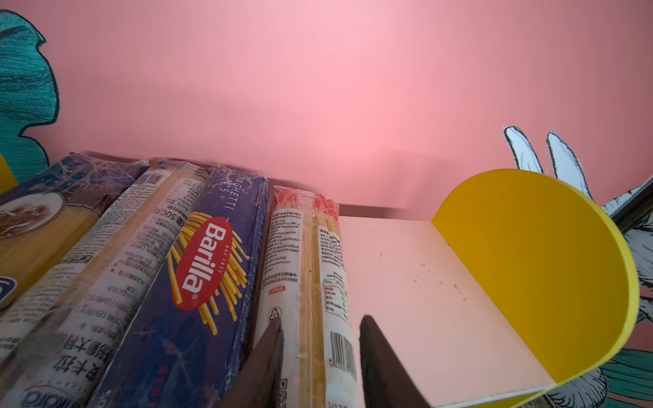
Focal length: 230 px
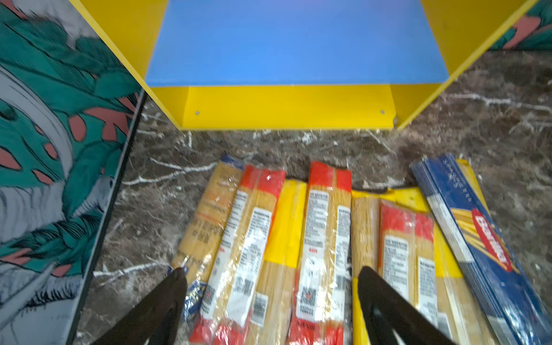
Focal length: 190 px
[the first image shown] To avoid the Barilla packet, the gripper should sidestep right.
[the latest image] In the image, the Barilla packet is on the right.
